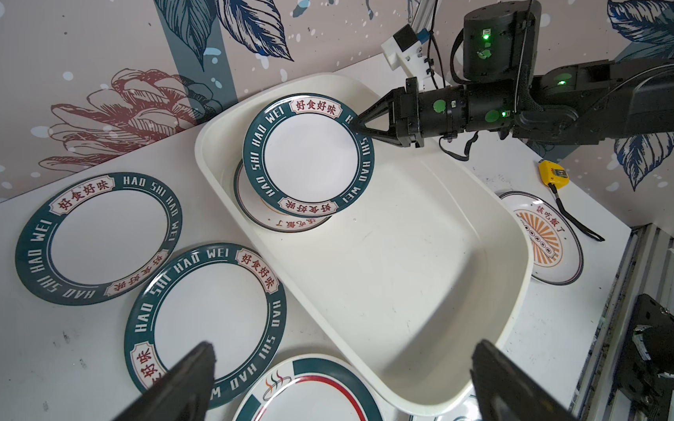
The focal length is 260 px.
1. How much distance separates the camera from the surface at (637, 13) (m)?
Approximately 0.45 metres.
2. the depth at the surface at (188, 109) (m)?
Somewhere near 0.48 metres.
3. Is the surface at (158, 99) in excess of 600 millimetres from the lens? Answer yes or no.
no
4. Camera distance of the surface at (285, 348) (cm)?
Estimated at 34 centimetres.
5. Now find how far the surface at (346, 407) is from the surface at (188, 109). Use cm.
Around 50 centimetres, point to point.
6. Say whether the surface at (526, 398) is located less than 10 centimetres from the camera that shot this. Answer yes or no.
yes
